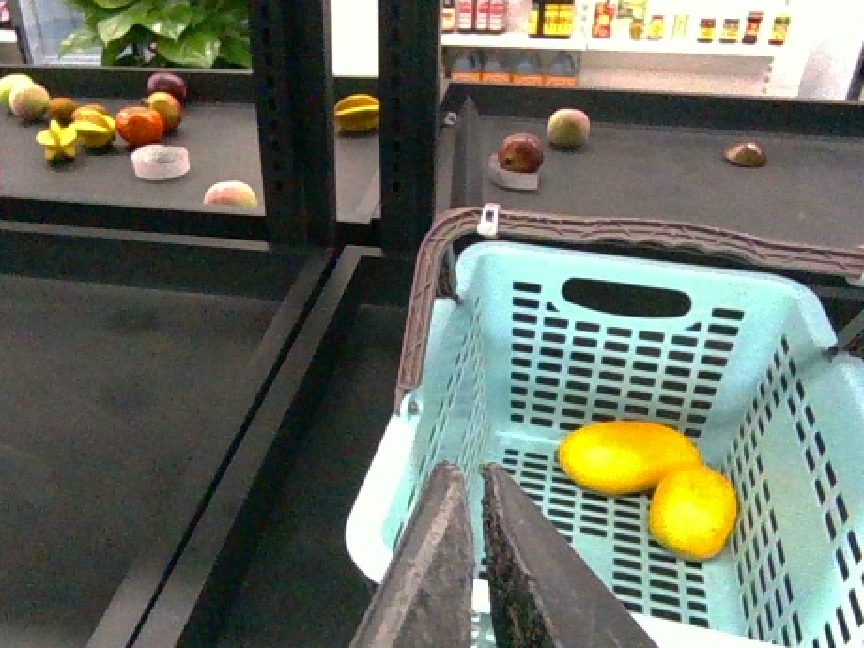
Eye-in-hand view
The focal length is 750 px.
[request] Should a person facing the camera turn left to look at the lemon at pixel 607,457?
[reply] yes
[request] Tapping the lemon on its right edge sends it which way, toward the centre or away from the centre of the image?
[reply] toward the centre
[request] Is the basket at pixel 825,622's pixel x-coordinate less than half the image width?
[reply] no
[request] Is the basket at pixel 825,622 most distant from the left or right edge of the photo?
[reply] left
